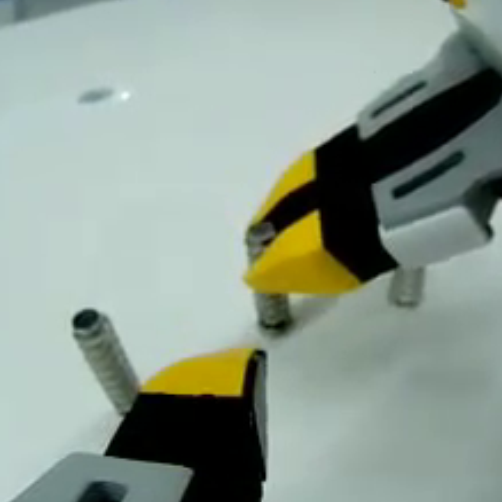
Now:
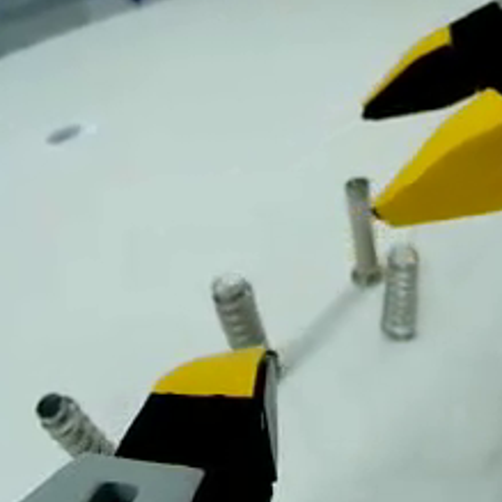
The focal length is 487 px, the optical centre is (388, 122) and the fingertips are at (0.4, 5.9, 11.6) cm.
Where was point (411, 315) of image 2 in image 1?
[419, 286]
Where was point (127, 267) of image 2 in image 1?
[153, 218]
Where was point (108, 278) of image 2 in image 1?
[134, 227]
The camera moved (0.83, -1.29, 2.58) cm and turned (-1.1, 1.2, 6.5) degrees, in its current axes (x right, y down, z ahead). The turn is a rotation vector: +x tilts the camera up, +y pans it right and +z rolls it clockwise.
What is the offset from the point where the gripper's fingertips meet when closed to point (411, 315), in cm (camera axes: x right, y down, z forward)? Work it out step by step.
Same point in image 1: (419, 286)
Lens distortion: too large to triangulate
Estimated depth ≈ 20.8 cm
Right of the camera ≈ 1.1 cm
Down from the camera ≈ 8.8 cm
Offset = (right, down, depth) − fingertips = (1.1, 8.8, 20.8) − (0.4, 5.9, 11.6) = (0.7, 2.9, 9.2) cm
Would the fingertips close on that exact spot? no
